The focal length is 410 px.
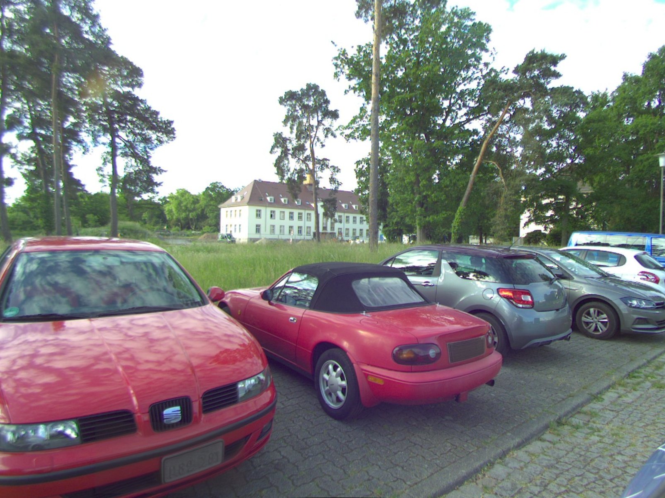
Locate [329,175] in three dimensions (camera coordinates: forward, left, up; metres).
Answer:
(56.19, 0.35, 9.62)

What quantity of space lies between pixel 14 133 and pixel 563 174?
191 ft

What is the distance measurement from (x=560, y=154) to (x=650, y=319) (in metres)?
49.0

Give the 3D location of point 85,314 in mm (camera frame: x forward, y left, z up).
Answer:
(4505, 2655, -678)

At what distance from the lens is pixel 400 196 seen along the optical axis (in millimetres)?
45539

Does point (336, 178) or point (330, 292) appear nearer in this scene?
point (330, 292)

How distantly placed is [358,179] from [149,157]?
41.1 m

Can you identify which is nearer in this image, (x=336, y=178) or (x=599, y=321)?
(x=599, y=321)

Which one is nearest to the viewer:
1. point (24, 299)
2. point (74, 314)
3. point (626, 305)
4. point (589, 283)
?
point (24, 299)

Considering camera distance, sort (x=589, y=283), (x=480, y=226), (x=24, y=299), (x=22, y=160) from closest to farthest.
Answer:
(x=24, y=299), (x=589, y=283), (x=22, y=160), (x=480, y=226)

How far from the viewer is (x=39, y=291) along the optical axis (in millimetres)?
3694

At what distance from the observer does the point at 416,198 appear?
4482cm

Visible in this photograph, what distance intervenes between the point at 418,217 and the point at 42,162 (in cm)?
3884

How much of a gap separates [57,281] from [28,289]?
0.25m

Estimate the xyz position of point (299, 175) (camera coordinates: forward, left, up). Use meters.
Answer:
(56.31, 4.49, 9.73)

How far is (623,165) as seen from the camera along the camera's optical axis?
5479cm

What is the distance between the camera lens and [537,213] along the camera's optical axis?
48965 mm

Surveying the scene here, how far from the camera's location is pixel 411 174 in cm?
4501

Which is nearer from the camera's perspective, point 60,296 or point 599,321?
point 60,296

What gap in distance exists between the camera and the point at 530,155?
41220 millimetres

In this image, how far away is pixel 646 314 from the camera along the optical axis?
6.38m

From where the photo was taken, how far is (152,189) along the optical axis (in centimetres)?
4353

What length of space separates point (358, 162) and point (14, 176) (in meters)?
48.8
